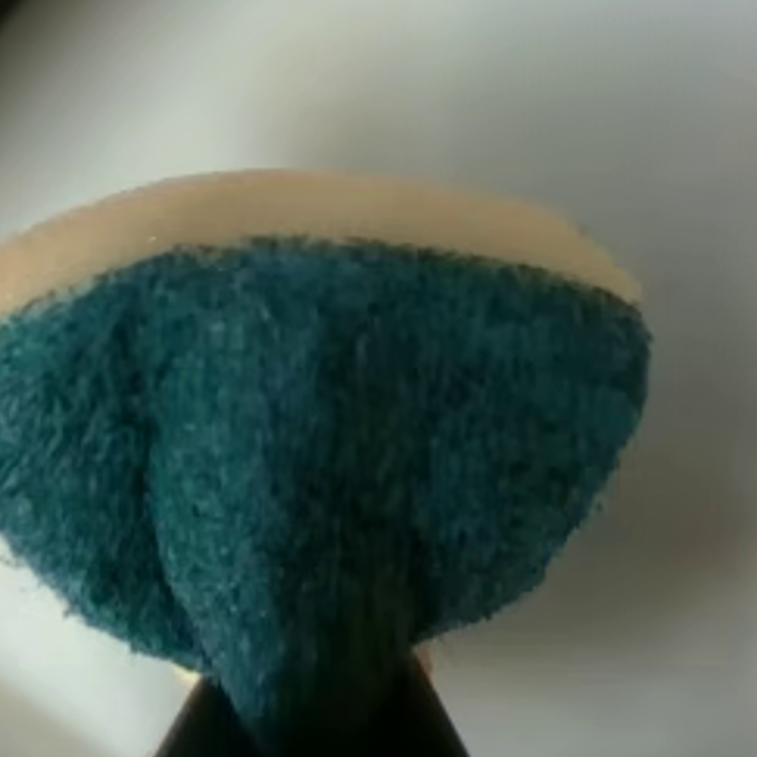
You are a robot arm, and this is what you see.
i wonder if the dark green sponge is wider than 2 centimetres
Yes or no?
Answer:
yes
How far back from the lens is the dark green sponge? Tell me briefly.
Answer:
About 7.6 centimetres from the camera.
